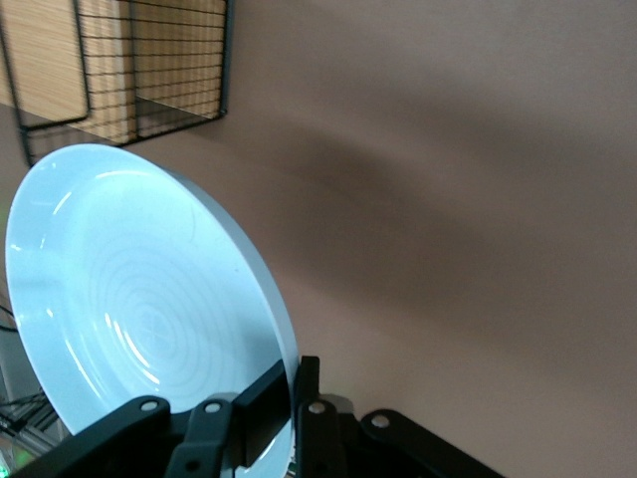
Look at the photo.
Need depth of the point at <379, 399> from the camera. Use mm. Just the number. 596
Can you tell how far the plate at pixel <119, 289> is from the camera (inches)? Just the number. 7.5
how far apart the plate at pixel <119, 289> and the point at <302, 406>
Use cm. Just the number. 12.1
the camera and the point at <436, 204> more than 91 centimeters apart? no
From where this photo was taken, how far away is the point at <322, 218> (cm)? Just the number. 49.0
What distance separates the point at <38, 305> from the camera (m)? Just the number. 0.203
